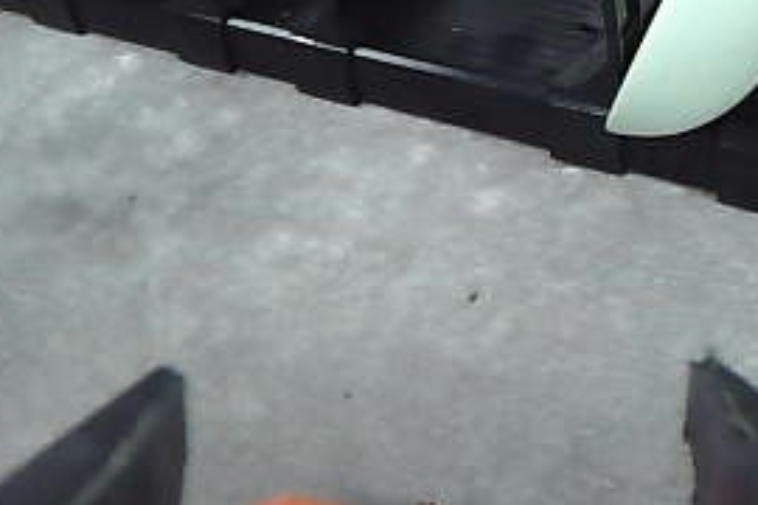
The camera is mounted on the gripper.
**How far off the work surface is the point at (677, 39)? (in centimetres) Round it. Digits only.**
10

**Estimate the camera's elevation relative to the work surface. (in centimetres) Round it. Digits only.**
29

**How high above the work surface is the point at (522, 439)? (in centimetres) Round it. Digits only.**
0

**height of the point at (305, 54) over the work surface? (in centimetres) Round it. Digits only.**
2

